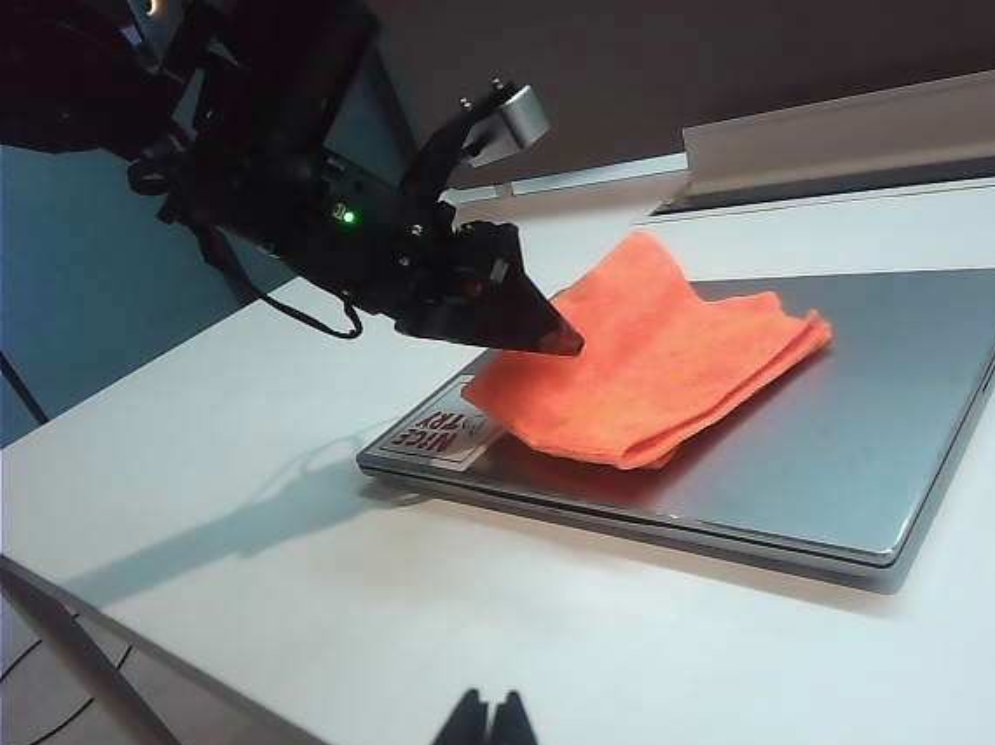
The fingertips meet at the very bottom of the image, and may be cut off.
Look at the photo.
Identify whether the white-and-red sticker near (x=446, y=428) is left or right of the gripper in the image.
Left
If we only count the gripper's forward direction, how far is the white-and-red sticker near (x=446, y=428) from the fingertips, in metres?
0.342 metres
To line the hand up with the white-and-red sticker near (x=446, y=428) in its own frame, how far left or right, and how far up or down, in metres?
Left: 0.073 metres / down: 0.176 metres
